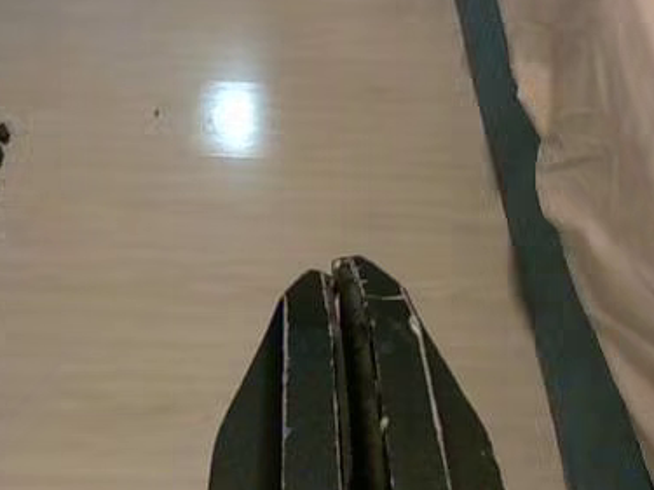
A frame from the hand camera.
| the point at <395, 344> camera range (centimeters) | 8.4 |
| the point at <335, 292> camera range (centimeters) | 10.0 |
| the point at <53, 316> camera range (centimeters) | 94.2 |
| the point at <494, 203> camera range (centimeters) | 110.6 |
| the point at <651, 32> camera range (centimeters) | 70.0 |
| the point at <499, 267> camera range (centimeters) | 103.0 |
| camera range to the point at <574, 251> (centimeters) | 76.0 |
